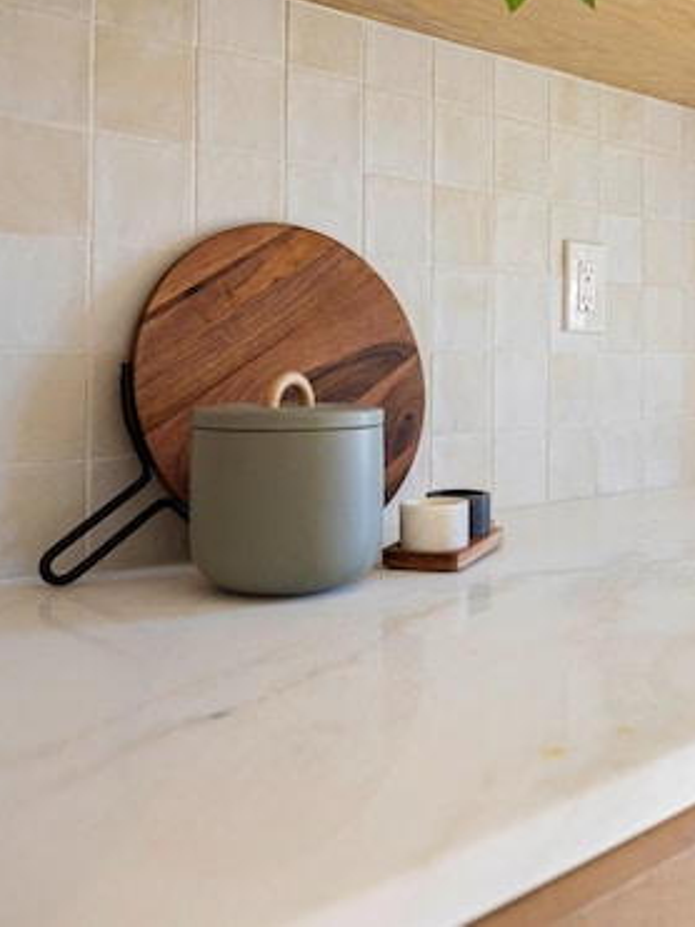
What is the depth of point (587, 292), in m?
1.31
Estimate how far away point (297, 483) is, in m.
0.75
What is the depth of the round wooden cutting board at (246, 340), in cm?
95.6
